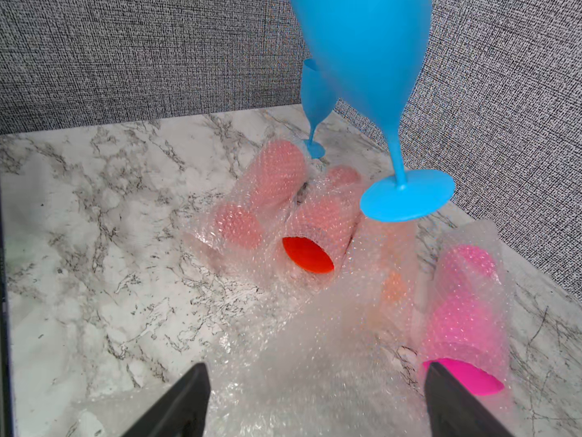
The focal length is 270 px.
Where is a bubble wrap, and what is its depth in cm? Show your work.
Position in the image: (466, 336)
Opposite edges: (428, 308), (508, 308)
Apparent span = 508 - 428 = 80 px
Physical span ~ 9.7 cm
Depth = focal length * physical span / apparent span = 270 * 9.7 / 80 = 32.7 cm
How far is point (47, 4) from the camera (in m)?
0.435
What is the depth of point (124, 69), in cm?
54.0
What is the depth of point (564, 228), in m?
0.489
